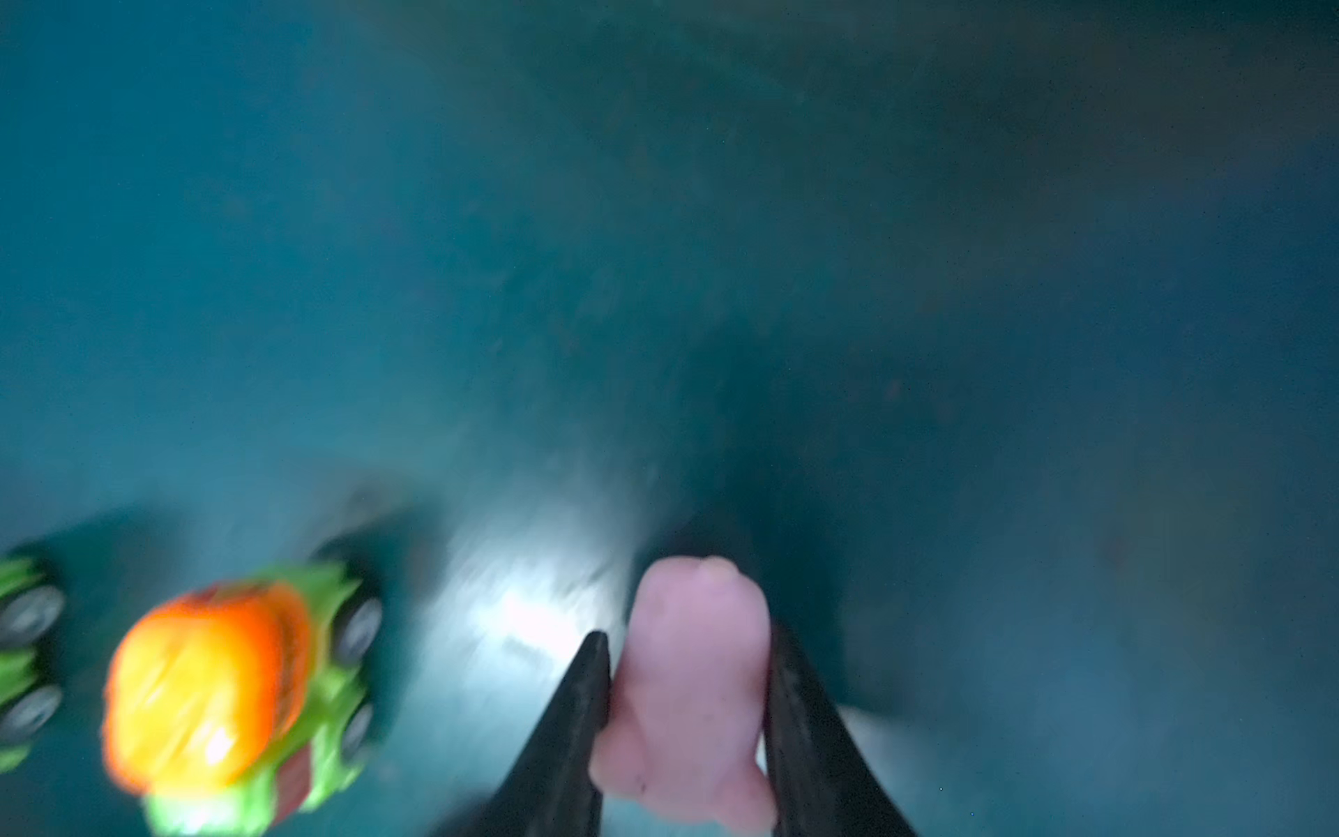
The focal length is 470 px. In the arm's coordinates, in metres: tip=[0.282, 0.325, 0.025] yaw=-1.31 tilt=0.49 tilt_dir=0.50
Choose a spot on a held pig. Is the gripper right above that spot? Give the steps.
Held pig: pixel (689, 696)
Where the gripper would land: (668, 652)
Gap right in the image: about 0.005 m
Gap up in the image: about 0.003 m
Image right, in the arm's axes = (cos(yaw), sin(yaw)) = (cos(-1.31), sin(-1.31)) = (0.258, -0.966)
Image up, in the arm's axes = (-sin(yaw), cos(yaw)) = (0.966, 0.258)
Move = gap right * image right + gap up * image up = 0.005 * (0.258, -0.966) + 0.003 * (0.966, 0.258) = (0.004, -0.004) m
Goal = tip + move = (0.282, 0.325) + (0.004, -0.004) = (0.286, 0.321) m
Length of the move = sqrt(0.004^2 + (-0.004)^2) = 0.006 m
Lined up (within 0.02 m)? 0.006 < 0.02, so yes
